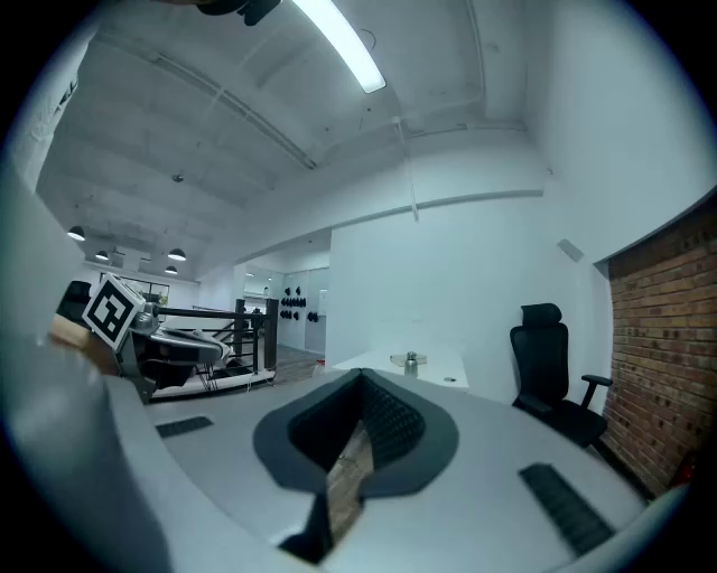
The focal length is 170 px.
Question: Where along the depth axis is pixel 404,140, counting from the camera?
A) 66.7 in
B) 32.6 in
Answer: A)

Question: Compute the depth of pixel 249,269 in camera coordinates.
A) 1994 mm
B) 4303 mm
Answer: B)

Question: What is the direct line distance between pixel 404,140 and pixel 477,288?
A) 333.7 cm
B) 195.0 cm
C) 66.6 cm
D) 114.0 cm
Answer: B)

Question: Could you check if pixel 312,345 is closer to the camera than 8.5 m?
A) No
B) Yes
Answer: B)

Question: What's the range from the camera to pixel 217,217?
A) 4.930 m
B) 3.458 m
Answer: B)

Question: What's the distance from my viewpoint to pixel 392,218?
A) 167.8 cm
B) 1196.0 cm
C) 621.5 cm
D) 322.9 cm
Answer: A)

